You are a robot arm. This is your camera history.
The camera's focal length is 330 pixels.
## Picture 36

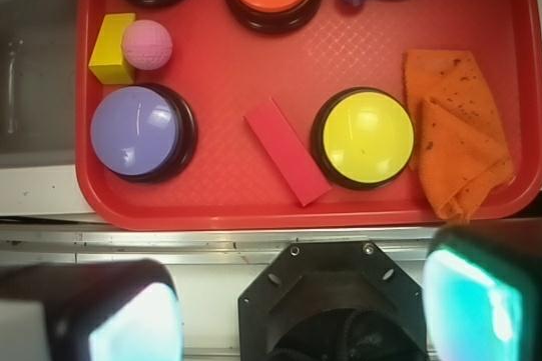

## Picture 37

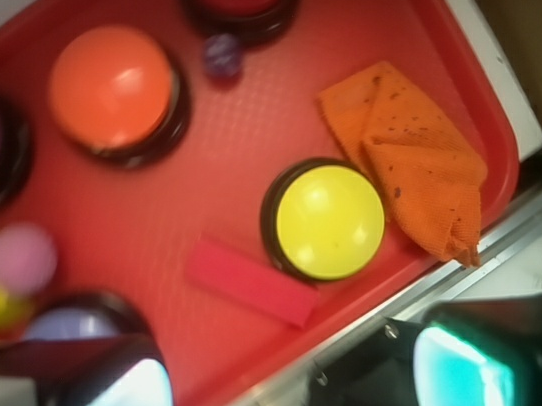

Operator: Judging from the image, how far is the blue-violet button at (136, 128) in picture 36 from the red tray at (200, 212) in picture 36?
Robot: I'd say 0.087 m.
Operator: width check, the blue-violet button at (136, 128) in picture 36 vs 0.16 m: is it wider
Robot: No
